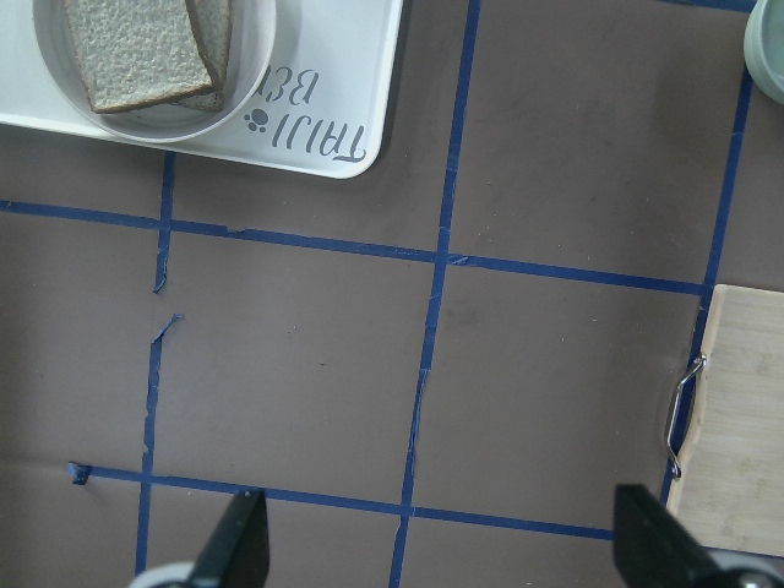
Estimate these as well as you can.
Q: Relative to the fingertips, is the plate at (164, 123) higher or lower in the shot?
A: higher
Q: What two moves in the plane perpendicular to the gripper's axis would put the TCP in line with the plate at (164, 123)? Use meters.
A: left: 0.210 m, then up: 0.167 m
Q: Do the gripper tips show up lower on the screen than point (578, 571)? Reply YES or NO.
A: NO
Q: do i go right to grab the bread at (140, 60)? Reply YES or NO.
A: NO
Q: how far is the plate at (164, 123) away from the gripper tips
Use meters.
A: approximately 0.438 m
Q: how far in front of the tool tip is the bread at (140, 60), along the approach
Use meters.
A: approximately 0.313 m
